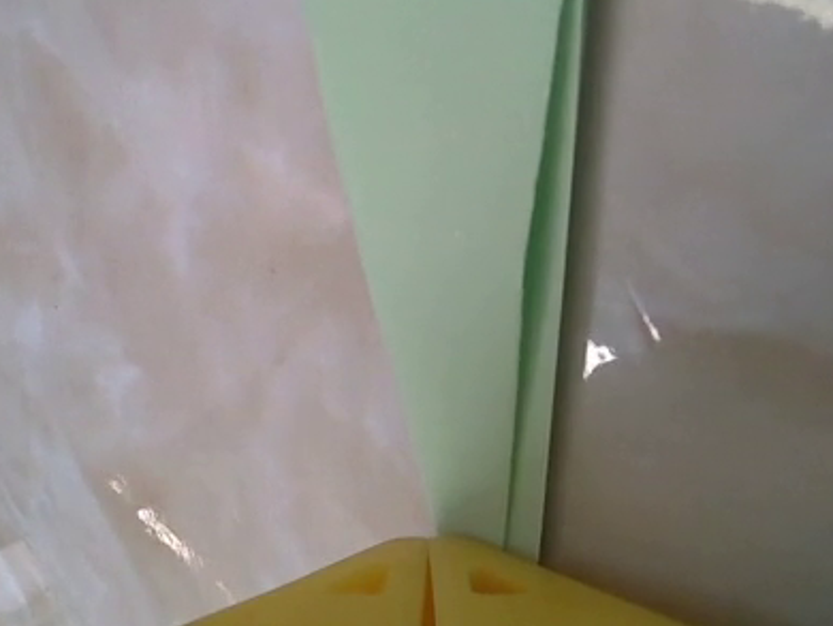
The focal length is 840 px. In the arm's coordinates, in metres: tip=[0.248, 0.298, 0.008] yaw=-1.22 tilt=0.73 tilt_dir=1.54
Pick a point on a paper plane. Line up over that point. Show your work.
Paper plane: pixel (430, 63)
Spot straight below the gripper: (435, 580)
Error right in the picture ≈ 0.000 m
Error up in the picture ≈ 0.055 m
Picture right, in the arm's axes = (cos(yaw), sin(yaw)) = (cos(-1.22), sin(-1.22)) = (0.344, -0.939)
Picture up, in the arm's axes = (-sin(yaw), cos(yaw)) = (0.939, 0.344)
Move = error right × picture right + error up × picture up = 0.000 × (0.344, -0.939) + 0.055 × (0.939, 0.344) = (0.052, 0.019) m
Target = tip + move = (0.248, 0.298) + (0.052, 0.019) = (0.300, 0.317) m
Distance to move = √(0.052² + 0.019²) = 0.055 m
Already lined up (within 0.02 m)? 0.055 ≥ 0.02, so no
